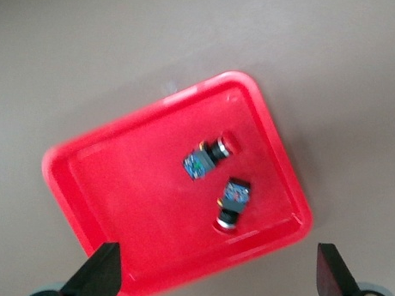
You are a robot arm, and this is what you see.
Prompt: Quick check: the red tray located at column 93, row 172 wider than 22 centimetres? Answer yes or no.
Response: Yes.

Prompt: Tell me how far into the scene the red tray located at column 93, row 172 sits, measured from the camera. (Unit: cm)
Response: 49.9

